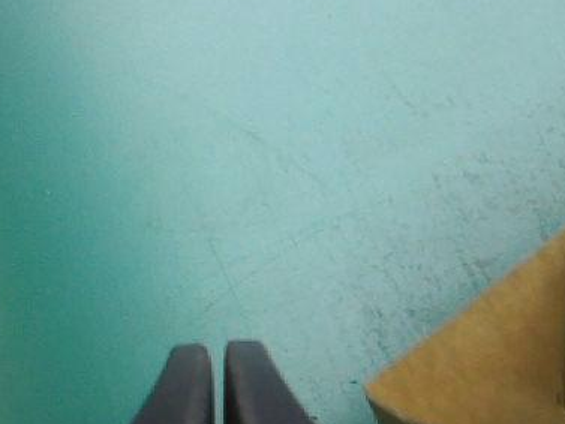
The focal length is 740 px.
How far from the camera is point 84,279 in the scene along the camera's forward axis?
0.429m

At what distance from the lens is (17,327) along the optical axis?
16.45 inches

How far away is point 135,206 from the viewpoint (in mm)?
447

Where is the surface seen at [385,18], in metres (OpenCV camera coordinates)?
(0.069, -0.131, 0.510)

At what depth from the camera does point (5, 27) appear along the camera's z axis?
497mm

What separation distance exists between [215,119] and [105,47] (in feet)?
0.311

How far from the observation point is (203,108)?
47.7 cm

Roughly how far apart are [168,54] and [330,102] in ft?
0.372

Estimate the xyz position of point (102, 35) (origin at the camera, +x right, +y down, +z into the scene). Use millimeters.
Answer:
(-123, -121, 498)

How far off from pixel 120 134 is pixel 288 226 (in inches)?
4.89

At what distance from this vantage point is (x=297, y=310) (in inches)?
16.86

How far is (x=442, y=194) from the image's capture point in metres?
0.458

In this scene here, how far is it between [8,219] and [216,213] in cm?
12.8

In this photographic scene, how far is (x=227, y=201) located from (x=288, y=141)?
0.057 meters

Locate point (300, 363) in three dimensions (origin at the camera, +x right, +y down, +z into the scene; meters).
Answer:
(0.010, 0.084, 0.417)

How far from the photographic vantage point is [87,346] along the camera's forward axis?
416mm

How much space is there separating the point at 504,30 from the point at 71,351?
0.344 meters

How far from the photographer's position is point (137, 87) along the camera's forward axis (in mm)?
482
